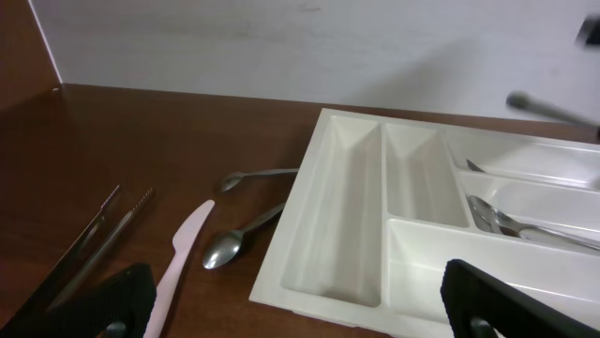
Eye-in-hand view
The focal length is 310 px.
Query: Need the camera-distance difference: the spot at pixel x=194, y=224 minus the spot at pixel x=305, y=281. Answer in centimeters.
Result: approximately 5.0 centimeters
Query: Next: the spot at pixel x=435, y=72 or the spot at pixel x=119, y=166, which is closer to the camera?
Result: the spot at pixel x=119, y=166
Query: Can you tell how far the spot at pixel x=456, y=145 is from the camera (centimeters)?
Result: approximately 44.2 centimeters
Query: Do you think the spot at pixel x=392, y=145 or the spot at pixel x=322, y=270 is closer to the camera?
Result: the spot at pixel x=322, y=270
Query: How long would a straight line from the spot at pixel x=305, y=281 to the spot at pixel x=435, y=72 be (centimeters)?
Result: approximately 46.8 centimeters
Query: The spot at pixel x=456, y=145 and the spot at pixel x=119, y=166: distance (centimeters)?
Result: approximately 47.4 centimeters
